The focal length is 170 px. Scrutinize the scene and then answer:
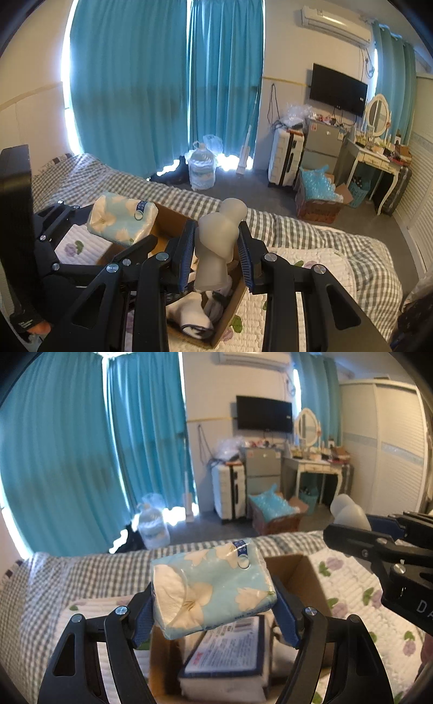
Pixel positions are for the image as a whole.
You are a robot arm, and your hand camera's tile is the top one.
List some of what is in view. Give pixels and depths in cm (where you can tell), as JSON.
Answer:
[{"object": "water jug", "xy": [201, 168]}, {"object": "grey checked sheet", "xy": [297, 227], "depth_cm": 39.6}, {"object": "suitcase", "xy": [287, 160], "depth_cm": 150.5}, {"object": "dressing table", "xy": [379, 162]}]

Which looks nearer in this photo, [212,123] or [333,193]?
[333,193]

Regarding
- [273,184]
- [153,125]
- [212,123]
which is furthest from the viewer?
[212,123]

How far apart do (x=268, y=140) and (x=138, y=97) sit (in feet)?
4.85

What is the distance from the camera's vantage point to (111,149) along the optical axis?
1.09 m

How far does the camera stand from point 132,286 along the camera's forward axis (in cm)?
6.0

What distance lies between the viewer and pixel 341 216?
1.30m

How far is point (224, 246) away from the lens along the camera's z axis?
10.0cm

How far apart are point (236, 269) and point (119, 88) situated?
4.419 feet

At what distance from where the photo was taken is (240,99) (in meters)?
1.80

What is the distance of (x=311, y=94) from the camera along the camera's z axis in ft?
4.47

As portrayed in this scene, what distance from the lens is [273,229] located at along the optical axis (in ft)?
1.31

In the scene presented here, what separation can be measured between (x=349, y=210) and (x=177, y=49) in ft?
8.52

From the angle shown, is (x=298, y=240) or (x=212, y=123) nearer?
(x=298, y=240)

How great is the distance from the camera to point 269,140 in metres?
1.86

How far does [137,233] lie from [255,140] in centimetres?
197.7

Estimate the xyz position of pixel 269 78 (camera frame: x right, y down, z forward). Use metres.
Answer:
(0.592, -1.139, 1.514)

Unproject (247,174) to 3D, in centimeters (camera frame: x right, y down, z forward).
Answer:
(37.5, -8.8, 195.8)
